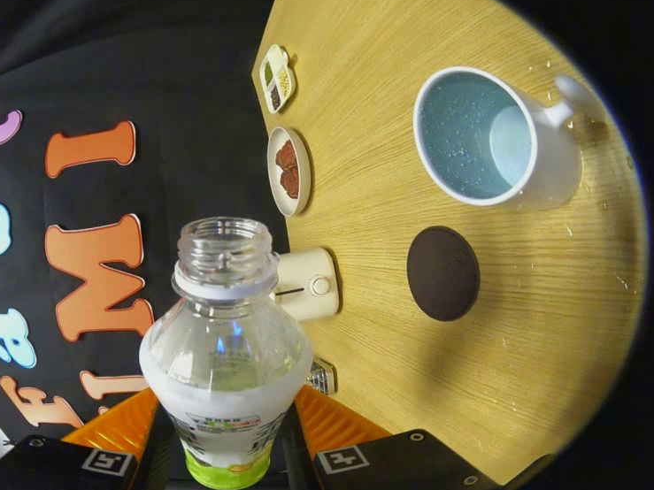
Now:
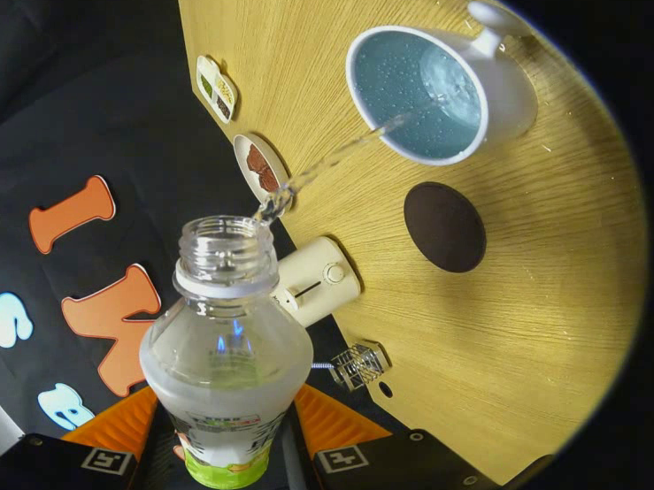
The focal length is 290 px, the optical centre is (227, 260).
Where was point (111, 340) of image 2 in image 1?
[81, 280]
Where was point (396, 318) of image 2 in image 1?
[358, 346]
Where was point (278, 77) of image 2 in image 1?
[345, 85]
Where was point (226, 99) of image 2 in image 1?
[282, 91]
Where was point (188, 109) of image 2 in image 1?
[238, 90]
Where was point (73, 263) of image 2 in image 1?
[74, 194]
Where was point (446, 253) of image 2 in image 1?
[433, 298]
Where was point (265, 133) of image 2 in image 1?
[306, 133]
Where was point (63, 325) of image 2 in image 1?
[40, 252]
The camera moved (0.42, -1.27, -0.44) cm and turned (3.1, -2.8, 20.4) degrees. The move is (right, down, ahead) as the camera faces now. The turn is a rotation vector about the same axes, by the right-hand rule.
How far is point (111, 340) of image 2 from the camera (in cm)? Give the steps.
Same point in image 1: (81, 280)
Lens distortion: too large to triangulate
Estimated depth ≈ 70.8 cm
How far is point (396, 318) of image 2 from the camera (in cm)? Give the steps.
Same point in image 1: (358, 346)
Lens distortion: too large to triangulate
Estimated depth ≈ 35.9 cm
